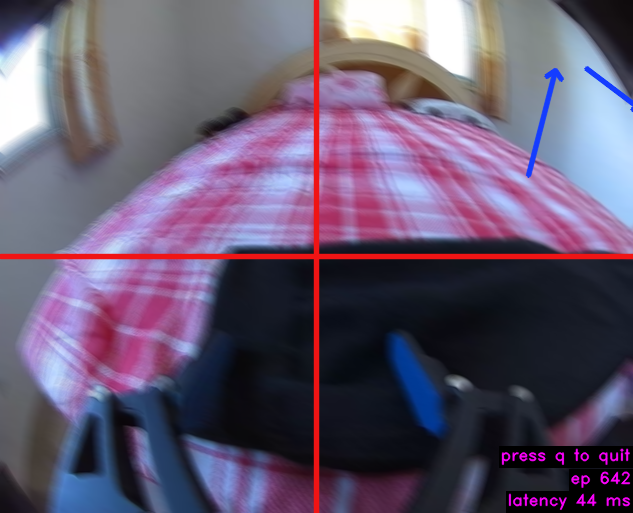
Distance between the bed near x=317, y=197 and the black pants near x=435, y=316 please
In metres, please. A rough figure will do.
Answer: 0.19
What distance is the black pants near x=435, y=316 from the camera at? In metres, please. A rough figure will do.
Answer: 0.12
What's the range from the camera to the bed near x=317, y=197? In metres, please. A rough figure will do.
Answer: 0.26
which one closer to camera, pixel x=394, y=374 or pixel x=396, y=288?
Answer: pixel x=394, y=374
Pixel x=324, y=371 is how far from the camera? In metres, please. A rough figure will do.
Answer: 0.10
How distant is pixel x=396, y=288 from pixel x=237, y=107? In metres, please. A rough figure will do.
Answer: 1.96
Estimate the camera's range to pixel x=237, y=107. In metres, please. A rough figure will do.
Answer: 1.50
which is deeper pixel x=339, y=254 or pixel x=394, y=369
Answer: pixel x=339, y=254
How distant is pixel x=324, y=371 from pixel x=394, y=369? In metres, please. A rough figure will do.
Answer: 0.03
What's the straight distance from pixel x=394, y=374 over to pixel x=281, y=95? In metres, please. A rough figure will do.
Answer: 1.87
